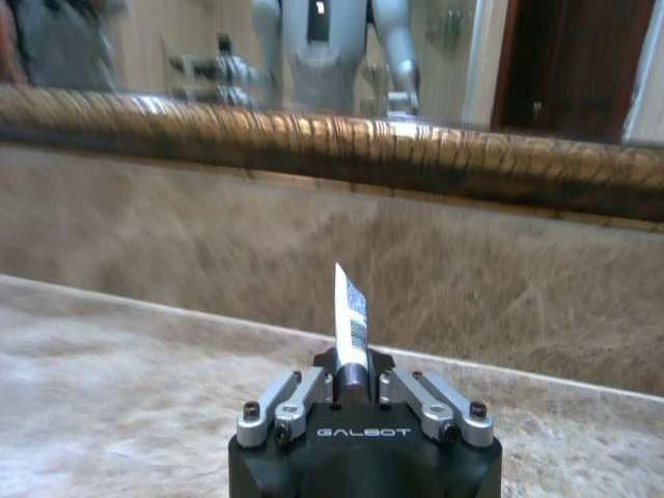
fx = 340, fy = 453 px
From where the picture was taken, the point at (315, 246) is about 14.0 inches away.
When the point at (295, 389) and the point at (304, 297) are compared by camera distance, the farther is the point at (304, 297).
From the camera's viewpoint, the closer of the point at (555, 206) and the point at (230, 321) is the point at (555, 206).
The depth of the point at (90, 276) is 16.3 inches.
The estimated depth of the point at (182, 403) from the camera is 11.3 inches.
The Euclidean distance from the point at (90, 276) to the point at (304, 297) measures 10.7 inches.
